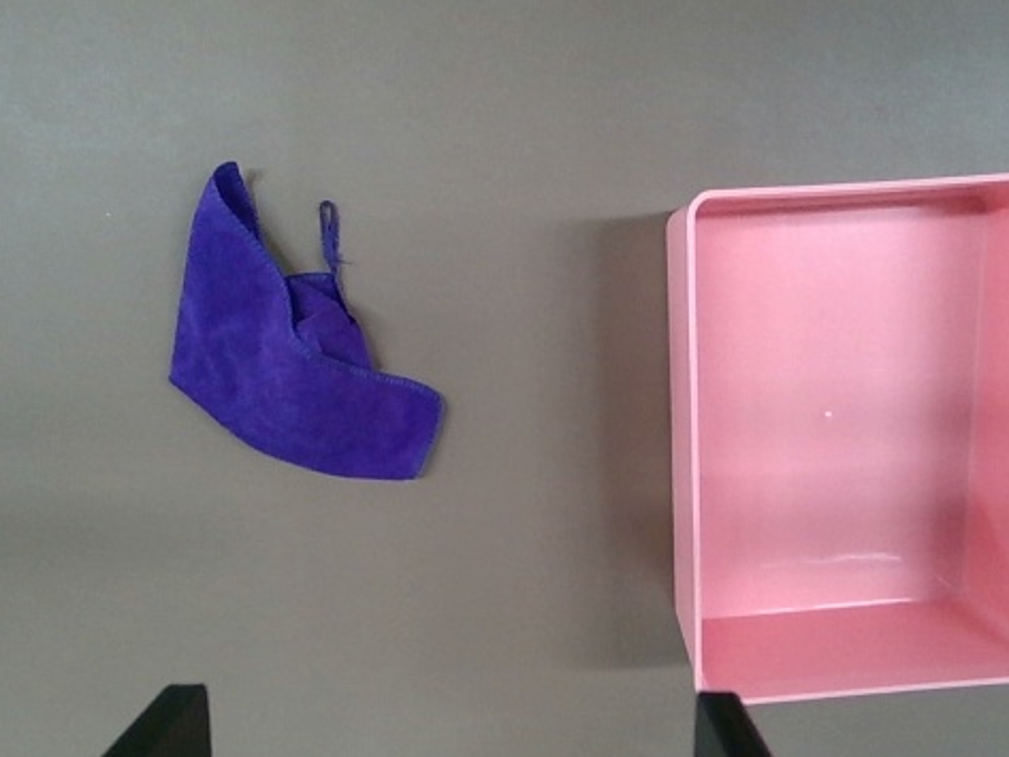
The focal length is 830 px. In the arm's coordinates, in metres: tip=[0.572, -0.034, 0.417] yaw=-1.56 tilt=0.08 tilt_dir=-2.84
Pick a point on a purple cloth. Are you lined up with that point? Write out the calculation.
Purple cloth: at (269, 350)
Spot straight below the gripper: (480, 378)
Gap right in the picture: about -0.139 m
Gap up in the picture: about 0.024 m
Picture right, in the arm's axes = (cos(yaw), sin(yaw)) = (cos(-1.56), sin(-1.56)) = (0.011, -1.000)
Picture up, in the arm's axes = (-sin(yaw), cos(yaw)) = (1.000, 0.011)
Move = gap right * picture right + gap up * picture up = -0.139 * (0.011, -1.000) + 0.024 * (1.000, 0.011) = (0.022, 0.139) m
New position = tip + move = (0.572, -0.034) + (0.022, 0.139) = (0.594, 0.105) m
Distance to move = sqrt(0.022^2 + 0.139^2) = 0.141 m
Lined up (within 0.02 m)? 0.141 >= 0.02, so no
